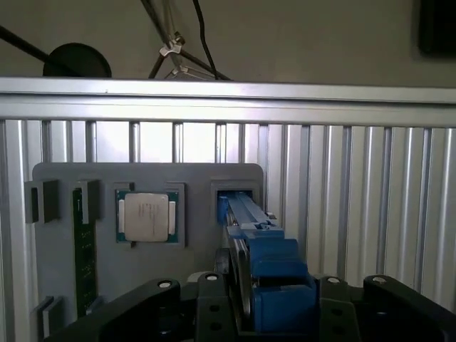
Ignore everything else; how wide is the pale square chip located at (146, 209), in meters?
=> 0.037 m.
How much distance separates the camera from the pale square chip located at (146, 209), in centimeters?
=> 23.9 cm.
